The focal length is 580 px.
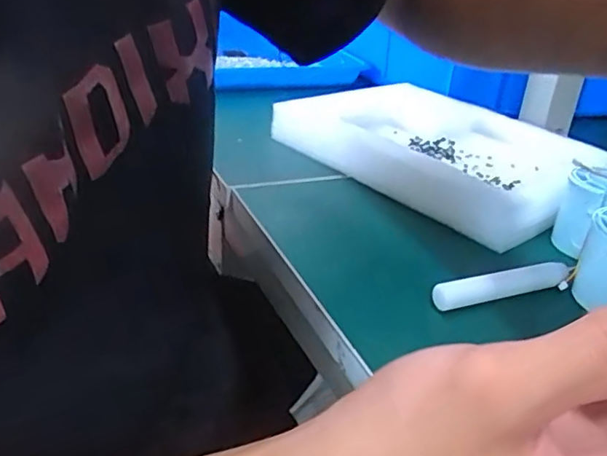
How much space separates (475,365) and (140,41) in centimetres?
20.1

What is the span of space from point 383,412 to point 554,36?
224 mm

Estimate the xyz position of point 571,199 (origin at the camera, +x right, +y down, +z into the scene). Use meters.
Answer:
(0.186, -0.020, 0.390)

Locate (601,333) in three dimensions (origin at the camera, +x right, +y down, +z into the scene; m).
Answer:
(0.077, 0.027, 0.141)

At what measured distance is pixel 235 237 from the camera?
456 millimetres

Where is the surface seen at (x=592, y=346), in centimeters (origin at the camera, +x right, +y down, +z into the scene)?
(7.4, 3.0, 14.0)

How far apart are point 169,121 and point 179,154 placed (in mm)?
22

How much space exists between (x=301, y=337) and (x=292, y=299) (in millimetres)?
26

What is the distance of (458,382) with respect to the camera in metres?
0.147

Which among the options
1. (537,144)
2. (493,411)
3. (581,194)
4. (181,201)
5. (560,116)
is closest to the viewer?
(493,411)

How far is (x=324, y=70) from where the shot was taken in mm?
762

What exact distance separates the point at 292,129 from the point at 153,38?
0.272m

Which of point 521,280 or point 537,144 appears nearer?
point 521,280

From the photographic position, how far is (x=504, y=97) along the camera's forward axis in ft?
2.086

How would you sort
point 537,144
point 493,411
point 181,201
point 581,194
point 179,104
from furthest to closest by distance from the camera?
1. point 537,144
2. point 581,194
3. point 181,201
4. point 179,104
5. point 493,411

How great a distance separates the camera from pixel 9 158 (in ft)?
0.655

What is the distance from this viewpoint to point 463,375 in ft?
0.480

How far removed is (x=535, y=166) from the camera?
0.491 m

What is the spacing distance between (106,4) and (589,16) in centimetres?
21.1

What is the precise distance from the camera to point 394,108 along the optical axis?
1.882 feet

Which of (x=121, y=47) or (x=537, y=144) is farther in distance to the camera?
(x=537, y=144)

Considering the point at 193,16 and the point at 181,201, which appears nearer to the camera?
the point at 193,16

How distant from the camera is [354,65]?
744 mm
